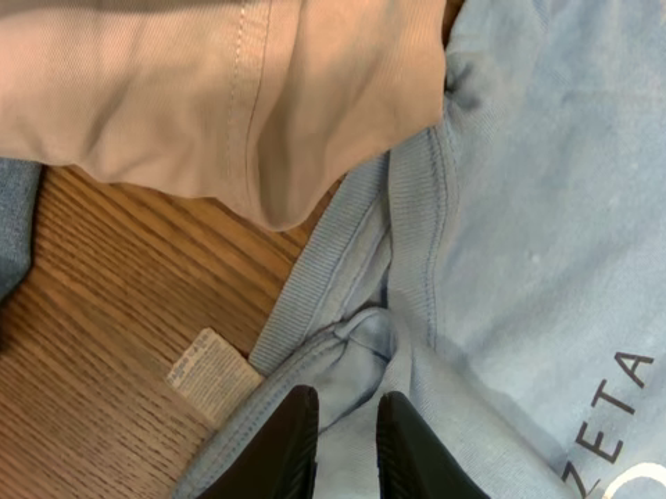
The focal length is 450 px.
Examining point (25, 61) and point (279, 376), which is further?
point (279, 376)

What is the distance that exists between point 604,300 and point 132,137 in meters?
0.168

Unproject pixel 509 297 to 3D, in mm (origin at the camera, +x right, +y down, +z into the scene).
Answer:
(64, 17, 161)

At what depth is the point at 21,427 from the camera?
17.0 cm

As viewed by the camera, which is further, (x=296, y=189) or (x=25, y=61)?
(x=296, y=189)

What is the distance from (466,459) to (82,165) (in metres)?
0.159

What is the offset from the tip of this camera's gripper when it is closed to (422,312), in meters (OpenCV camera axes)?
(0.029, -0.011, 0.067)

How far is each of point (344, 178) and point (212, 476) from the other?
12.0 cm

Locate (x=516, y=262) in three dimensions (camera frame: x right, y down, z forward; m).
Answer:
(0.067, 0.005, 0.161)

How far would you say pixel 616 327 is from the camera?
161 millimetres

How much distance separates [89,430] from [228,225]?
93 millimetres

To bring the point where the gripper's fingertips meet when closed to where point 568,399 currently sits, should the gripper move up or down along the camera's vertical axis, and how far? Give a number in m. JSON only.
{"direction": "down", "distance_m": 0.022}

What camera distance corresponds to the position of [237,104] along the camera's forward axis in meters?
0.129

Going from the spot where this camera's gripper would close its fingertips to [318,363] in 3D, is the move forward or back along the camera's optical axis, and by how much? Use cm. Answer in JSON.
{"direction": "forward", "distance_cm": 6.4}

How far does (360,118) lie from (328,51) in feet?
0.069

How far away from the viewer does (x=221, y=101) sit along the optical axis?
0.129 m

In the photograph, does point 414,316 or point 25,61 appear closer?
point 25,61

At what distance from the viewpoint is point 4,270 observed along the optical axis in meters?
0.159

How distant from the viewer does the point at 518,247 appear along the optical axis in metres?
0.160

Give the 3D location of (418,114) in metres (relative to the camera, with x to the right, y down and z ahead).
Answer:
(0.026, -0.040, 0.134)

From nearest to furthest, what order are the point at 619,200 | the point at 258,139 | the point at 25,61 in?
the point at 25,61 → the point at 258,139 → the point at 619,200

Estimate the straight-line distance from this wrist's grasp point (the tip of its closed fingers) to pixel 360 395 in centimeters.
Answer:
6.8

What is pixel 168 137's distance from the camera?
13.4cm

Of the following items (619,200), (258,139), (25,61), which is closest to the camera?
(25,61)

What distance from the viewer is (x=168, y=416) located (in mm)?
169

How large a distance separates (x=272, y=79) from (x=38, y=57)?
0.057 metres

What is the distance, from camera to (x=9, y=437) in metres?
0.170
